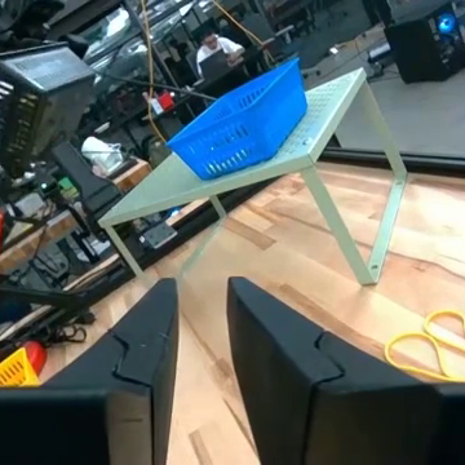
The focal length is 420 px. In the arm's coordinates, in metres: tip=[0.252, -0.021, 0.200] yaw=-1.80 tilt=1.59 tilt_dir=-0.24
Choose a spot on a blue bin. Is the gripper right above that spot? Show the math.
Blue bin: at (233, 137)
Spot straight below the gripper: below the picture
Offset right in the picture ≈ 0.043 m
Offset up in the picture ≈ 0.319 m
Picture right, in the arm's axes = (cos(yaw), sin(yaw)) = (cos(-1.80), sin(-1.80)) = (-0.227, -0.974)
Picture up, in the arm's axes = (-sin(yaw), cos(yaw)) = (0.974, -0.227)
Move = offset right × picture right + offset up × picture up = 0.043 × (-0.227, -0.974) + 0.319 × (0.974, -0.227) = (0.301, -0.114) m
Goal = tip + move = (0.252, -0.021) + (0.301, -0.114) = (0.553, -0.135) m
Distance to move = √(0.301² + (-0.114)²) = 0.322 m
Lined up (within 0.02 m)? 0.322 ≥ 0.02, so no
